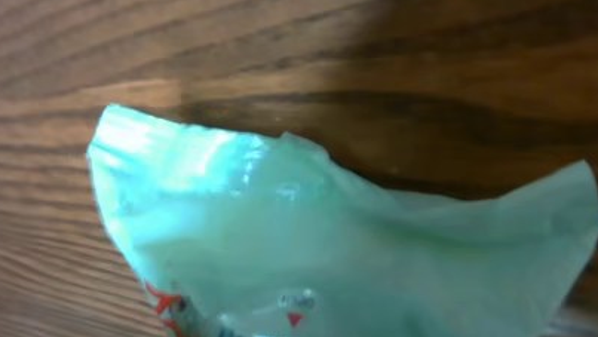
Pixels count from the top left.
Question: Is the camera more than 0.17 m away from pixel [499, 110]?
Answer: No

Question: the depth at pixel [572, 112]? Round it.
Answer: The distance between the lens and pixel [572, 112] is 0.07 m.

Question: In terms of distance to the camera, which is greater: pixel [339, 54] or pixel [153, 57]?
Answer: When pixel [339, 54] and pixel [153, 57] are compared by camera distance, the farther is pixel [153, 57].

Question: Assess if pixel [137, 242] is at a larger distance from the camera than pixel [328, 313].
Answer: Yes

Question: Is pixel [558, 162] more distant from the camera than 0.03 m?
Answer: Yes

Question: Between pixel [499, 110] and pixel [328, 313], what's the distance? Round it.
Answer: The direct distance between pixel [499, 110] and pixel [328, 313] works out to 0.04 m.

